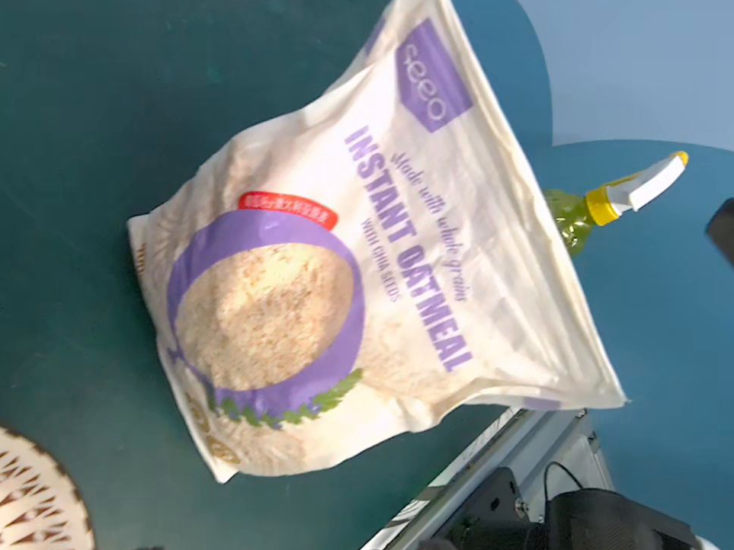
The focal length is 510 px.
<question>Compute the distance between the fingertips and the bag at (357, 272). Round it.</question>
<answer>Around 12 centimetres, I'd say.</answer>
